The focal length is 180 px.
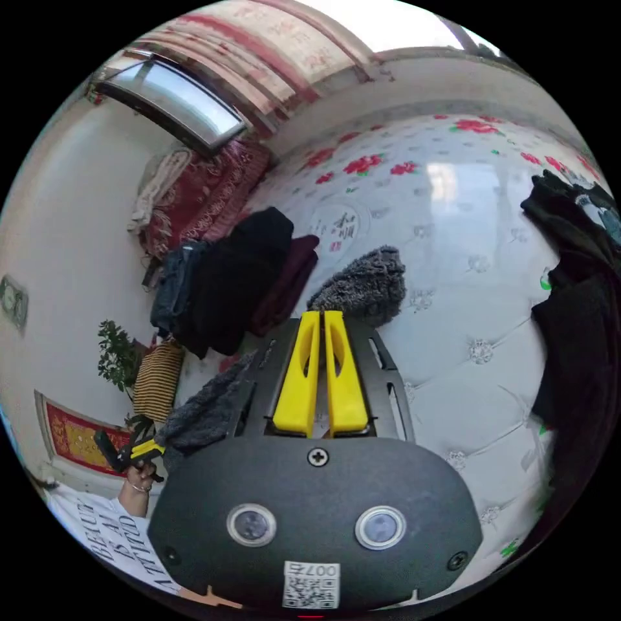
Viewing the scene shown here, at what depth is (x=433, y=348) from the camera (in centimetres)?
26.8

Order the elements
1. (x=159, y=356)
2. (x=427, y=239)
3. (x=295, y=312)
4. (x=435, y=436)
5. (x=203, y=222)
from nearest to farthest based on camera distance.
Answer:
(x=435, y=436), (x=427, y=239), (x=295, y=312), (x=159, y=356), (x=203, y=222)

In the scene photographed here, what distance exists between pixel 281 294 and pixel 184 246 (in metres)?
0.52

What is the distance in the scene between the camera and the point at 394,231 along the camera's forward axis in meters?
0.40

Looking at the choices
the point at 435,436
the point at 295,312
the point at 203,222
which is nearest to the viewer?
the point at 435,436

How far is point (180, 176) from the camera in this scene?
36.22 inches

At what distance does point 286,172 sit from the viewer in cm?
103.7

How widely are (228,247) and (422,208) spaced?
1.699ft

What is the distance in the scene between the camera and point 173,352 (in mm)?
812

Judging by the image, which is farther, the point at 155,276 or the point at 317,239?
the point at 155,276

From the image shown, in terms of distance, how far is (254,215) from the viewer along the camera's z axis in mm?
419

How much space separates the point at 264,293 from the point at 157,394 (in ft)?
2.77

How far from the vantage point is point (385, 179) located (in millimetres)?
485

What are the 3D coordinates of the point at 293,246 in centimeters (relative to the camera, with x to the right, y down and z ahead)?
(-4.1, -19.3, 48.4)

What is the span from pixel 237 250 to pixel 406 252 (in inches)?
15.92

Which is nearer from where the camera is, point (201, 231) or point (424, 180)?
point (424, 180)

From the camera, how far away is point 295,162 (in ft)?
3.42

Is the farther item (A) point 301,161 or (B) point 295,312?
(A) point 301,161

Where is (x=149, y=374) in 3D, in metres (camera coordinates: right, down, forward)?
(-0.870, 0.322, 0.744)

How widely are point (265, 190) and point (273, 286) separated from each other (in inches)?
42.34

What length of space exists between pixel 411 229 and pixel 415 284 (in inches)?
6.15

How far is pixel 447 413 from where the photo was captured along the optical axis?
0.21m

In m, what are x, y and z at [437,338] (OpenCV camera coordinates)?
(0.225, 0.039, 0.268)
